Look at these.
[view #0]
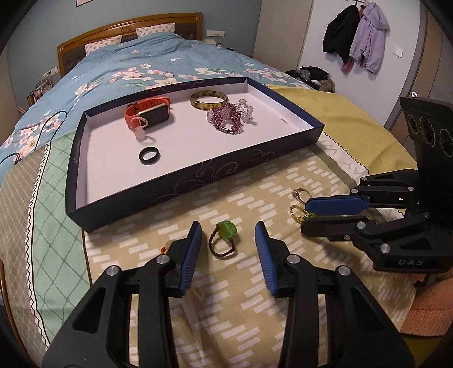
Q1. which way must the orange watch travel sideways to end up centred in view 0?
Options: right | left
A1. right

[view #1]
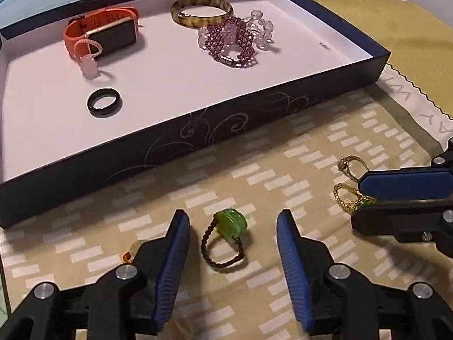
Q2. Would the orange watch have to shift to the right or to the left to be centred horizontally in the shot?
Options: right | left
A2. right

